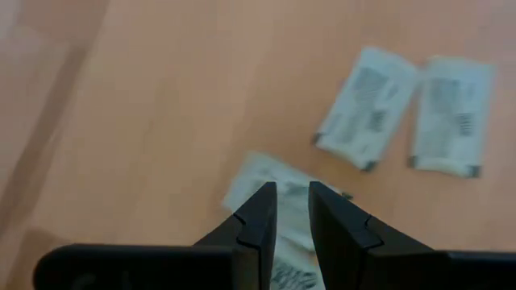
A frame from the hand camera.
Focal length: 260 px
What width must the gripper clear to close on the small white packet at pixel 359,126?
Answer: 35 millimeters
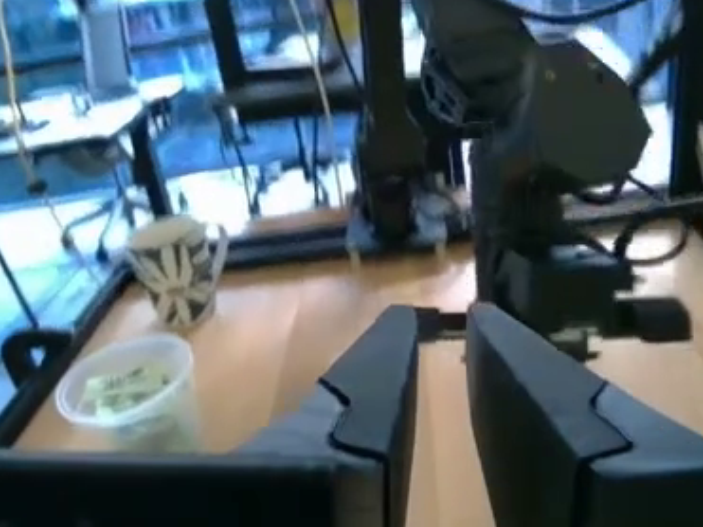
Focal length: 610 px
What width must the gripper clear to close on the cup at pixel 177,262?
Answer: 104 millimeters
